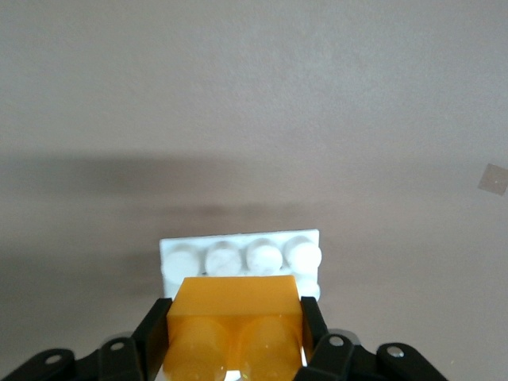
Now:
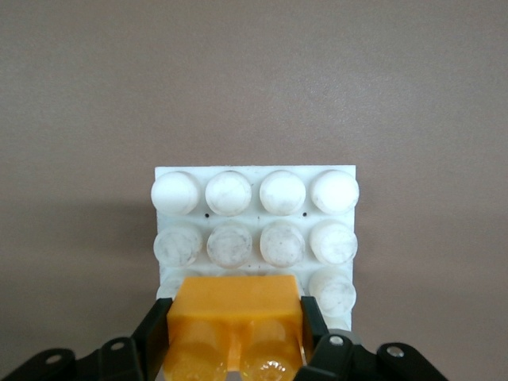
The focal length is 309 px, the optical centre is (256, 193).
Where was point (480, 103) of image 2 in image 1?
[408, 179]
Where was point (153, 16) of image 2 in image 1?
[152, 119]
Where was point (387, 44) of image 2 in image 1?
[342, 138]
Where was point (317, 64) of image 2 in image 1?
[289, 155]
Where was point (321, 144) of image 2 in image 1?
[292, 215]
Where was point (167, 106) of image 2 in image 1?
[168, 192]
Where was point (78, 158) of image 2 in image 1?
[93, 236]
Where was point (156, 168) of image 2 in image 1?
[161, 242]
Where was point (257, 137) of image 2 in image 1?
[242, 213]
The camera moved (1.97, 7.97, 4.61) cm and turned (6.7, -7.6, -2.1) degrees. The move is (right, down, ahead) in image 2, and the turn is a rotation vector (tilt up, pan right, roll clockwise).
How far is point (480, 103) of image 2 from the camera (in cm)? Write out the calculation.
Match in image 1: (408, 179)
Lens distortion: small
Corrected for the turn = (408, 179) rotated by (-6.7, 7.6, 2.1) degrees = (463, 222)
Disparity in y = 222 - 103 = 119 px
Pixels from centre = 222 - 193 = 29 px
Depth = (focal length * move down - pixels from centre * move ahead) / disparity = (309 * 7.97 - 29 * 4.61) / 119 = (2462.73 - 133.69) / 119 = 2329.04 / 119 = 19.6 cm
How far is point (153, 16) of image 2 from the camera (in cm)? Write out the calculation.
Match in image 1: (152, 119)
Lens distortion: small
Corrected for the turn = (152, 119) rotated by (-6.7, 7.6, 2.1) degrees = (200, 155)
Disparity in y = 155 - 16 = 139 px
Pixels from centre = 155 - 193 = -38 px
Depth = (focal length * move down - pixels from centre * move ahead) / disparity = (309 * 7.97 - (-38) * 4.61) / 139 = (2462.73 - (-175.18)) / 139 = 2637.91 / 139 = 19.0 cm
